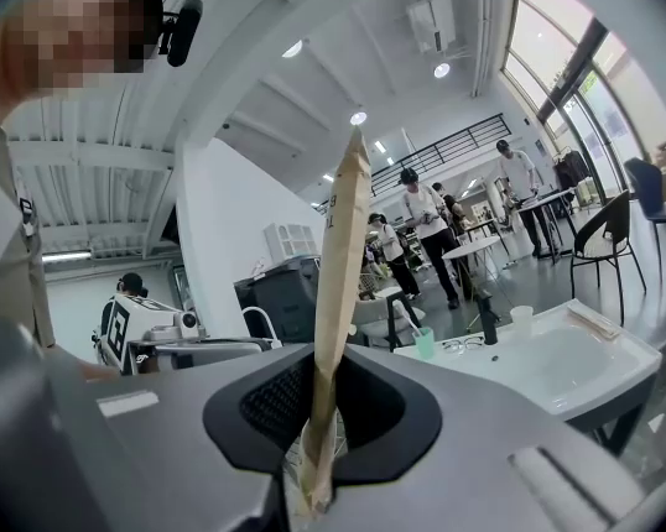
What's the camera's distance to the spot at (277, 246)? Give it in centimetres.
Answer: 285.0 cm
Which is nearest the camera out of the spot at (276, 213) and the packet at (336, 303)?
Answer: the packet at (336, 303)
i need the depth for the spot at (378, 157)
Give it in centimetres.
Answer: 563.8 cm
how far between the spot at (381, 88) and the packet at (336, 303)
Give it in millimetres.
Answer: 6347 mm
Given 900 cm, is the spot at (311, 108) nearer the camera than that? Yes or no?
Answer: yes
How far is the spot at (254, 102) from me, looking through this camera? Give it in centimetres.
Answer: 342.5 cm
